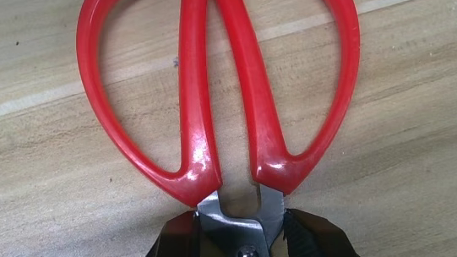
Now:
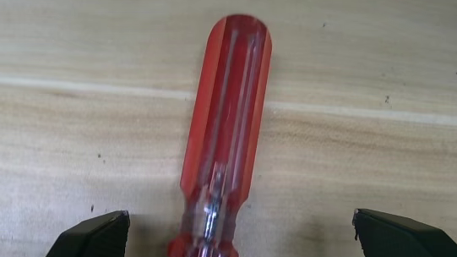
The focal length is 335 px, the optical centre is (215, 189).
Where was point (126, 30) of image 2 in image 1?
out of view
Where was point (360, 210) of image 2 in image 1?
on the gripper
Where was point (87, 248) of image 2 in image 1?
on the gripper
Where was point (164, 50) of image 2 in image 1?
out of view
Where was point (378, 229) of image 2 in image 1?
on the gripper
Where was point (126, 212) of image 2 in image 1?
on the gripper
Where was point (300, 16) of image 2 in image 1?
out of view
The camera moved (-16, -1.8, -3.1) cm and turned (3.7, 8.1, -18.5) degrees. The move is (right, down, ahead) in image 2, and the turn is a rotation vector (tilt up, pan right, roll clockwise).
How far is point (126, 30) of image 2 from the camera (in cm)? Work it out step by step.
Same point in image 1: out of view, so can't triangulate
Depth ≈ 13.1 cm
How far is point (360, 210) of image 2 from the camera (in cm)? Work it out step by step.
Same point in image 1: it moves with the camera, so can't triangulate
Depth ≈ 9.9 cm
